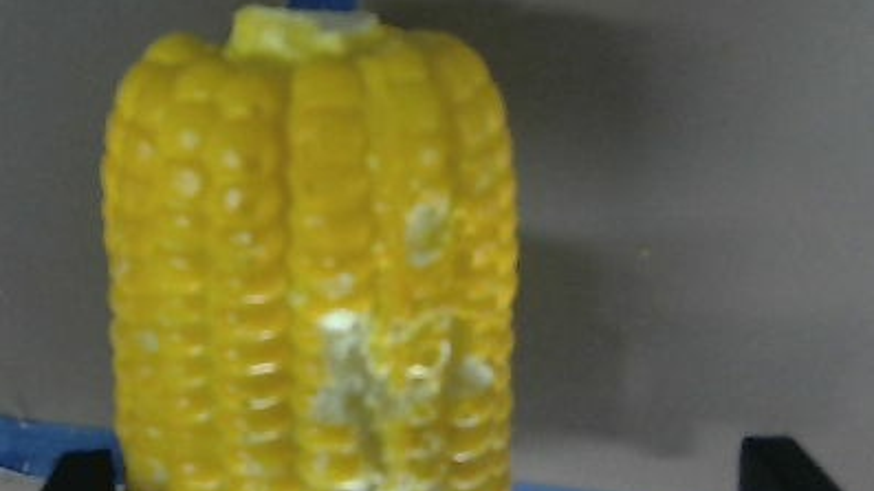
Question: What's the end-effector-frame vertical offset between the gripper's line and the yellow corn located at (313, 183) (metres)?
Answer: From the hand camera's perspective, the yellow corn is offset from the gripper centerline by 0.054 m up.

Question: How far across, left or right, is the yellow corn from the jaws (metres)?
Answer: The side offset from the fingertips to the yellow corn works out to 0.015 m to the left.

